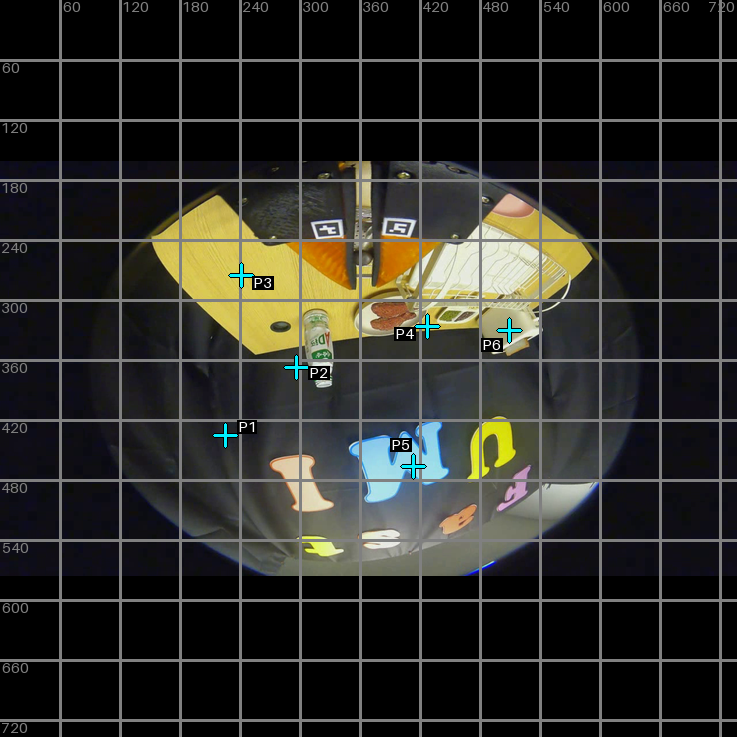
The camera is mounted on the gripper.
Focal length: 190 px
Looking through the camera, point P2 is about 0.612 m away.
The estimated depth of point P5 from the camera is 0.552 m.
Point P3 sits 0.242 m from the camera.
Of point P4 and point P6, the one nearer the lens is point P6.
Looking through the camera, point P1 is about 0.503 m away.
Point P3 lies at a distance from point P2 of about 0.417 m.
